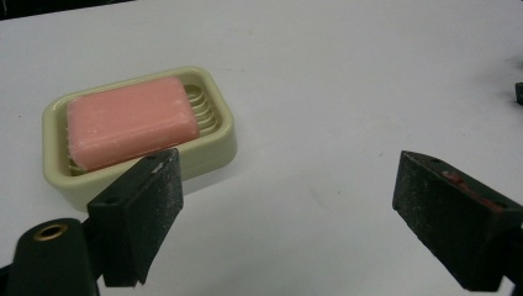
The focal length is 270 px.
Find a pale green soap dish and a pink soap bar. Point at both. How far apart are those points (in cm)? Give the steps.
Pale green soap dish: pixel (207, 152), depth ≈ 18.5 cm
Pink soap bar: pixel (130, 120), depth ≈ 17.0 cm
Difference in the image plane ≈ 5.1 cm
Depth difference = 18.5 - 17.0 = 1.5 cm
Total distance = √(difference in the image plane² + depth difference²) = √(5.1² + 1.5²) = 5.3 cm
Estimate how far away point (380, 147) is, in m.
0.23
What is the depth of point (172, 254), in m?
0.17
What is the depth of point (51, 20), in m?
0.30
